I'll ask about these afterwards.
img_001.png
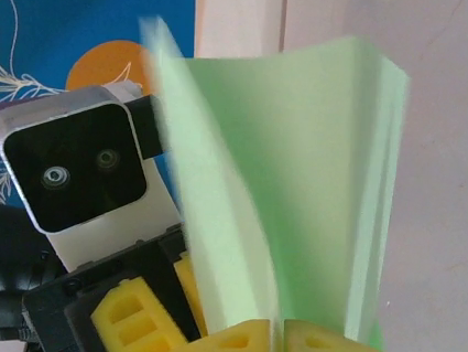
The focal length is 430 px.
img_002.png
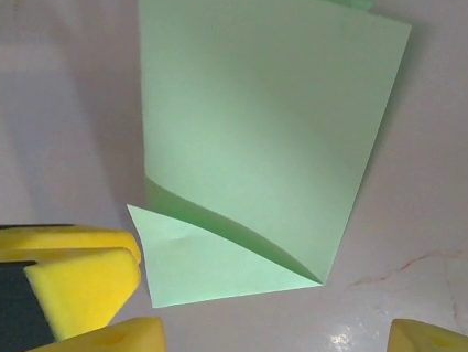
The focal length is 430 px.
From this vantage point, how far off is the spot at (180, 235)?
Its depth is about 21.8 cm.
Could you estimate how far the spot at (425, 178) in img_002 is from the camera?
12.9 cm.
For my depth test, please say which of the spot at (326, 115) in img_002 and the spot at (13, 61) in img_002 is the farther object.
The spot at (13, 61) in img_002, I'd say.
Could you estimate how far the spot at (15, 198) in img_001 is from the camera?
It's roughly 64.3 cm from the lens.
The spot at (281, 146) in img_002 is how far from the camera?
Maybe 16.7 cm.
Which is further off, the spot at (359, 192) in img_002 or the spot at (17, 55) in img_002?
Probably the spot at (17, 55) in img_002.
